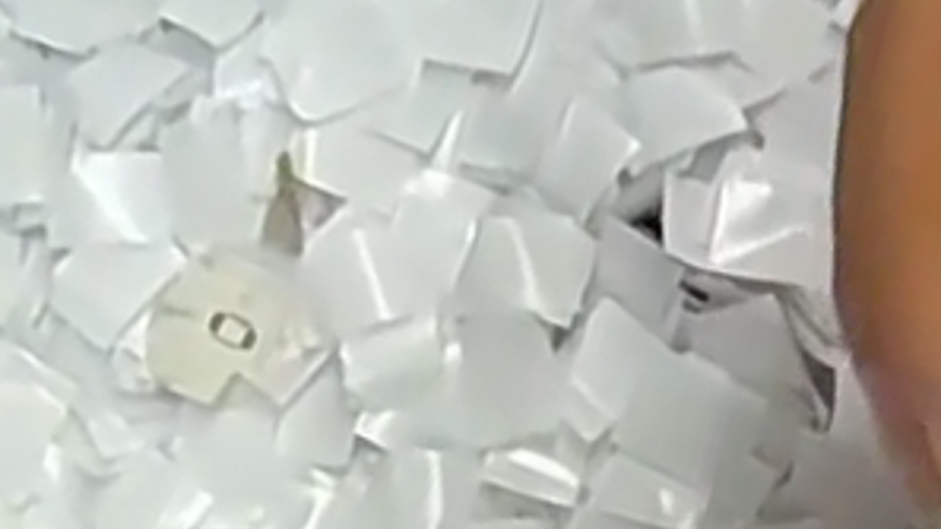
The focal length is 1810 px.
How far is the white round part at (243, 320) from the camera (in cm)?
28.1
